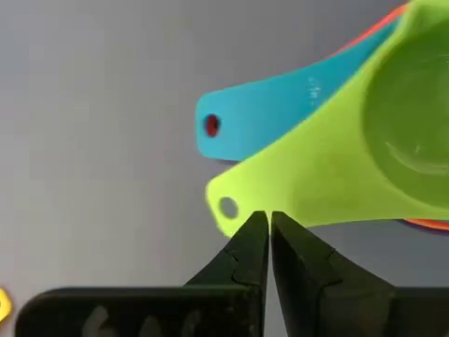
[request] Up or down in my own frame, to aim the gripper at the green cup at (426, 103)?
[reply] Up
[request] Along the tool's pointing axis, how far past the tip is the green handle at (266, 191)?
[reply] 1.6 centimetres
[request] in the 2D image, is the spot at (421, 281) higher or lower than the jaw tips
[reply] Lower
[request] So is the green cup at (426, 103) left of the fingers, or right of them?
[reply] Right
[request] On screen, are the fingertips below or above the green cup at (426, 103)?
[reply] Below
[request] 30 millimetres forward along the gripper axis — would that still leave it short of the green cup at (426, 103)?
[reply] No
